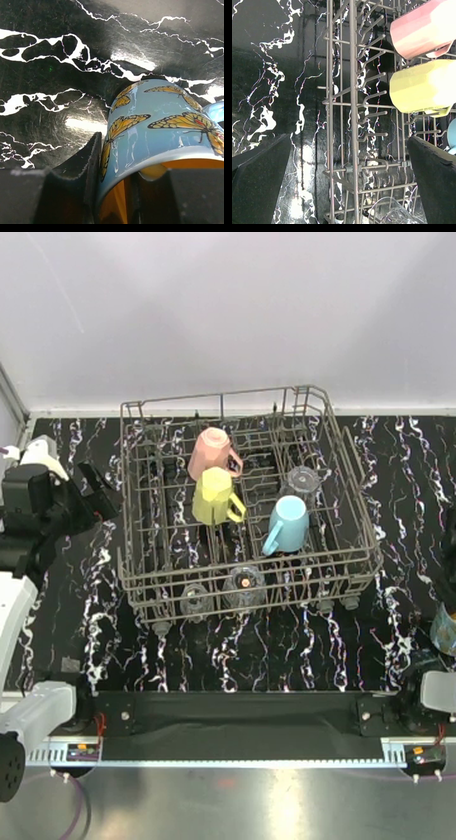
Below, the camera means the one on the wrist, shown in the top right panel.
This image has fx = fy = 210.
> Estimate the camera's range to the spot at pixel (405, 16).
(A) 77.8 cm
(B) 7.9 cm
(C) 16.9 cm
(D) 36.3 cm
D
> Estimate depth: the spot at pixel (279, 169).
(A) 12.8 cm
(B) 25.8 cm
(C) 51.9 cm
A
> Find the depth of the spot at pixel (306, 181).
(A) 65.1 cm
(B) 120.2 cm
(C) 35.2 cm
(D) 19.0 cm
C
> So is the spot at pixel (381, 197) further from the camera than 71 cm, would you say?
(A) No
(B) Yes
A
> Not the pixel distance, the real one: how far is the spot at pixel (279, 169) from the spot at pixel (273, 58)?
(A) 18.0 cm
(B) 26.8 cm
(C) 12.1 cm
B
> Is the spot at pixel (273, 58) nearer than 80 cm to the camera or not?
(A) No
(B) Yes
B
